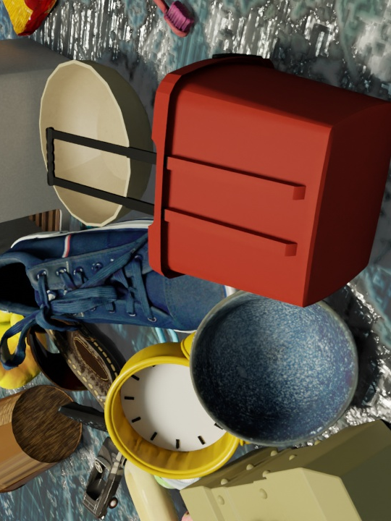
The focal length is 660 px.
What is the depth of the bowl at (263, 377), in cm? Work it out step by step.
Edge pixels: (189, 368), (358, 368)
Actual span ≈ 12.4 cm
Span in the image = 358 - 189 = 169 px
Distance from the camera = focal length * actual span / span in the image = 660 * 12.4 / 169 = 48.4 cm
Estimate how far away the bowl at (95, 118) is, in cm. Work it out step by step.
Edge pixels: (79, 60), (100, 227)
Actual span ≈ 15.8 cm
Span in the image = sqrt((100 - 79)^2 + (227 - 60)^2) = 168 px
Distance from the camera = focal length * actual span / span in the image = 660 * 15.8 / 168 = 62.1 cm
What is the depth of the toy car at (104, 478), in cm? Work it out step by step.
Edge pixels: (111, 440), (96, 517)
Actual span ≈ 9.4 cm
Span in the image = sqrt((111 - 96)^2 + (517 - 440)^2) = 78 px
Distance from the camera = focal length * actual span / span in the image = 660 * 9.4 / 78 = 79.5 cm
